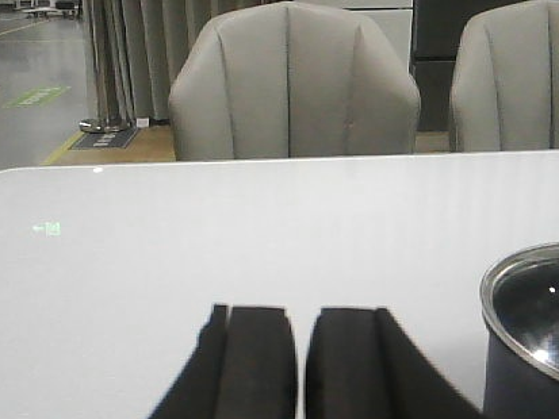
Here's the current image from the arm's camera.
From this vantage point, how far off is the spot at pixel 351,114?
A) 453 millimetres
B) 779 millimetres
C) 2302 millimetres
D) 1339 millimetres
D) 1339 millimetres
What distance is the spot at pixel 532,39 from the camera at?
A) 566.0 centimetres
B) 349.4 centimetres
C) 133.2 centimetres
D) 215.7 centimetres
C) 133.2 centimetres
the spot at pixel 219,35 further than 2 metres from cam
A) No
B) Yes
A) No
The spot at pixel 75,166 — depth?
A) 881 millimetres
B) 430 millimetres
A) 881 millimetres
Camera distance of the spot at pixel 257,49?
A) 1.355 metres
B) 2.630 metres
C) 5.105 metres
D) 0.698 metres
A) 1.355 metres
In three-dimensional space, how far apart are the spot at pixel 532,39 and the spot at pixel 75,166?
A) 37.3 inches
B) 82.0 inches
A) 37.3 inches
